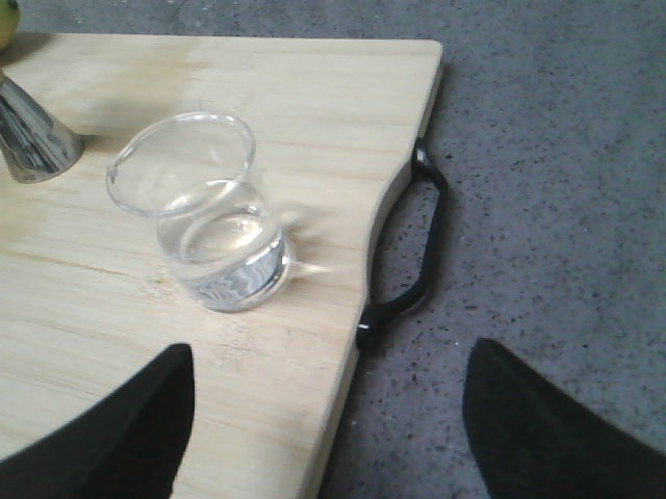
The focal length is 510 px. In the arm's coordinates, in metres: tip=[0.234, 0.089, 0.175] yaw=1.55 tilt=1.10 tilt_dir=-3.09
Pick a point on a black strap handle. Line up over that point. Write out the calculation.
Black strap handle: at (378, 314)
Where the gripper would land: (367, 468)
Error right in the picture ≈ 0.008 m
Error up in the picture ≈ 0.049 m
Picture right, in the arm's axes = (cos(yaw), sin(yaw)) = (cos(1.55), sin(1.55)) = (0.021, 1.000)
Picture up, in the arm's axes = (-sin(yaw), cos(yaw)) = (-1.000, 0.021)
Move = error right × picture right + error up × picture up = 0.008 × (0.021, 1.000) + 0.049 × (-1.000, 0.021) = (-0.049, 0.009) m
Target = tip + move = (0.234, 0.089) + (-0.049, 0.009) = (0.185, 0.098) m
Distance to move = √((-0.049)² + 0.009²) = 0.050 m
Lined up before moving (within 0.02 m)? 0.050 ≥ 0.02, so no
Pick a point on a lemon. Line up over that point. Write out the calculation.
Lemon: at (10, 16)
Where the gripper would land: (367, 468)
Error right in the picture ≈ -0.220 m
Error up in the picture ≈ 0.293 m
Picture right, in the arm's axes = (cos(yaw), sin(yaw)) = (cos(1.55), sin(1.55)) = (0.021, 1.000)
Picture up, in the arm's axes = (-sin(yaw), cos(yaw)) = (-1.000, 0.021)
Move = error right × picture right + error up × picture up = -0.220 × (0.021, 1.000) + 0.293 × (-1.000, 0.021) = (-0.298, -0.214) m
Target = tip + move = (0.234, 0.089) + (-0.298, -0.214) = (-0.064, -0.125) m
Distance to move = √((-0.298)² + (-0.214)²) = 0.367 m
Lined up before moving (within 0.02 m)? 0.367 ≥ 0.02, so no
